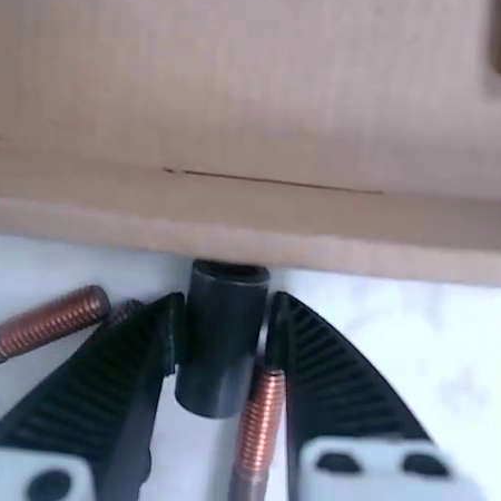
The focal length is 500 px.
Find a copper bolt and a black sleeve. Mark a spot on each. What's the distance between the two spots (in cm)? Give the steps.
Copper bolt: at (257, 428), depth ≈ 12.4 cm
Black sleeve: at (222, 340), depth ≈ 11.4 cm
Difference across the image ≈ 2.5 cm
Depth difference = 12.4 - 11.4 = 1.0 cm
Distance = sqrt(difference across the image^2 + depth difference^2) = sqrt(2.5^2 + 1.0^2) = 2.7 cm
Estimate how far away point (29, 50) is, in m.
0.11
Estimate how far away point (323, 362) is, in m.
0.10
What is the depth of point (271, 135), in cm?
10.8
